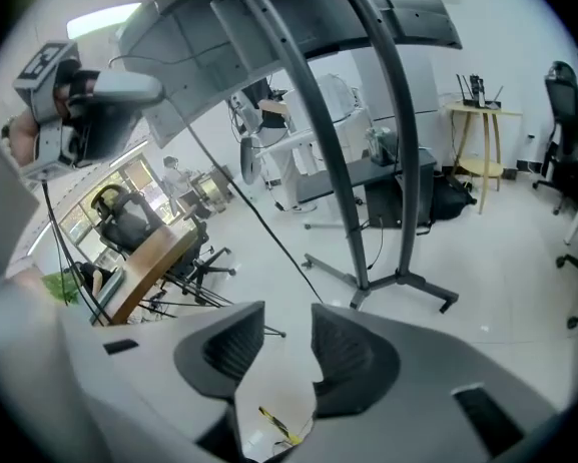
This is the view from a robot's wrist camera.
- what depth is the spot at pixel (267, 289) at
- The spot at pixel (267, 289) sits about 105.8cm away.
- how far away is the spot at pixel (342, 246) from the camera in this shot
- Looks like 107.4cm.
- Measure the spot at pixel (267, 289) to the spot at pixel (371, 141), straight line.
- I get 105.2cm.
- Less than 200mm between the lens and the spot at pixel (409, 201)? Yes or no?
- No.
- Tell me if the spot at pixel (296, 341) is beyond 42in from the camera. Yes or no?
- No.
